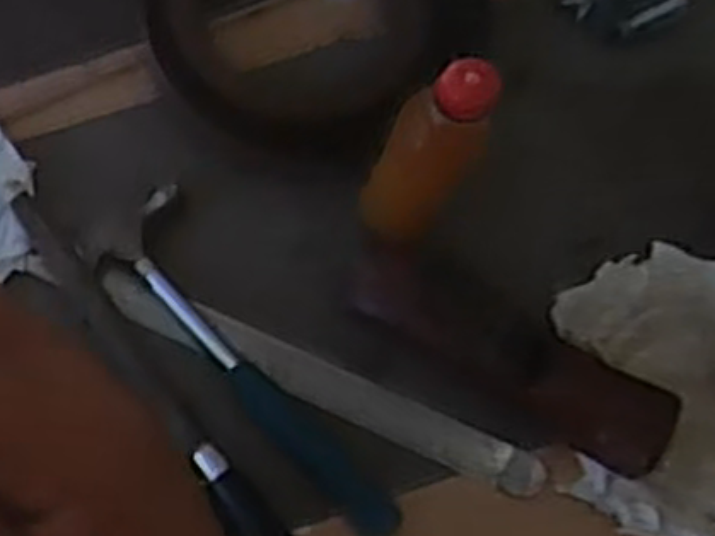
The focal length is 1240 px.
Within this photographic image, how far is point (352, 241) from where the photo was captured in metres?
0.786

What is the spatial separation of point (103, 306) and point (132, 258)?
0.130ft

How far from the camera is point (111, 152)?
2.565 feet

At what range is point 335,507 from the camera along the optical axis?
734mm

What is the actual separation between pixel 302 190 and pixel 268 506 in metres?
0.205

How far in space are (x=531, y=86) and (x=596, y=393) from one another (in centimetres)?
20.8

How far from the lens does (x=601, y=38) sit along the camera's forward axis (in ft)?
2.848

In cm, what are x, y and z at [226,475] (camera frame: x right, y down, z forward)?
(-7.4, 11.5, 69.4)

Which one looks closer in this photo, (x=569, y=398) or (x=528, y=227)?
(x=569, y=398)

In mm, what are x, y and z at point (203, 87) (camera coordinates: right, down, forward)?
(-100, -118, 807)

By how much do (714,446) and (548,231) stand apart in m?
0.155

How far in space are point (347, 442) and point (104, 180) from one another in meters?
0.223

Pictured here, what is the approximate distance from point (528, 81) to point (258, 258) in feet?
0.666

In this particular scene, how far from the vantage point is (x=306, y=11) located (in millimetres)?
828

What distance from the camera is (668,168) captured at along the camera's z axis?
2.724 feet

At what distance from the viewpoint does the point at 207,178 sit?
0.794 m

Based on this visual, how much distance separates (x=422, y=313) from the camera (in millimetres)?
727

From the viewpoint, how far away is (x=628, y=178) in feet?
2.698

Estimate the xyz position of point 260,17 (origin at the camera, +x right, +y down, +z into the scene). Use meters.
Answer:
(-0.065, -0.164, 0.816)

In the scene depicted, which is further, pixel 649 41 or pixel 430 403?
pixel 649 41

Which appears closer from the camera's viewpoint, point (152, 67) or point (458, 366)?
point (458, 366)
